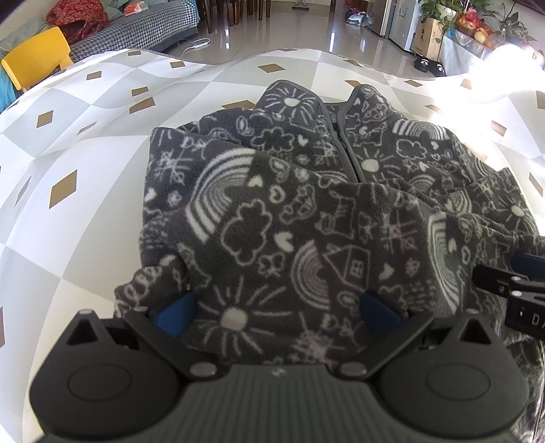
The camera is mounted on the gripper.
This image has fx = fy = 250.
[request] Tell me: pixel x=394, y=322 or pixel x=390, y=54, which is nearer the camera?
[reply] Pixel x=394, y=322.
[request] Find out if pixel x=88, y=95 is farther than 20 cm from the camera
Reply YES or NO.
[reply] YES.
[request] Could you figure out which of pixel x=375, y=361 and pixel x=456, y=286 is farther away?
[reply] Pixel x=456, y=286.
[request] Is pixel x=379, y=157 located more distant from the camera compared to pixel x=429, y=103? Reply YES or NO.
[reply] NO.
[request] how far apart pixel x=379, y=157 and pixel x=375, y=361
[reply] Around 20.1 cm.
